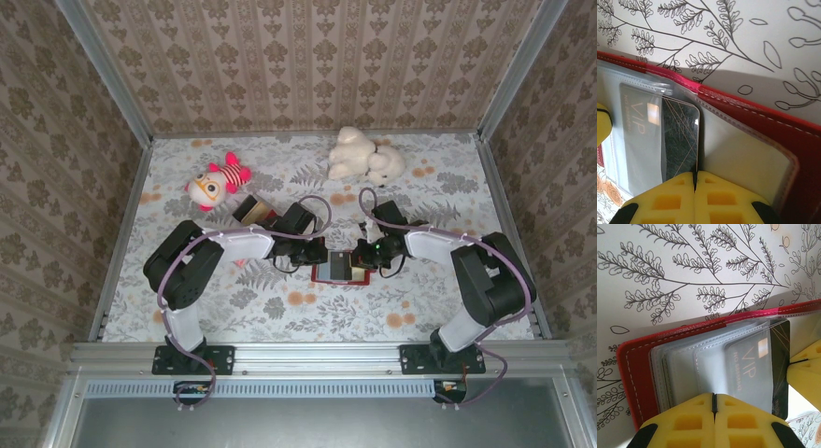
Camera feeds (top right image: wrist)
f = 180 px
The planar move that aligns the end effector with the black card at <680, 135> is 0.01 meters left and 0.02 meters up.
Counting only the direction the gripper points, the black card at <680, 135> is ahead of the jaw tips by 0.01 meters.
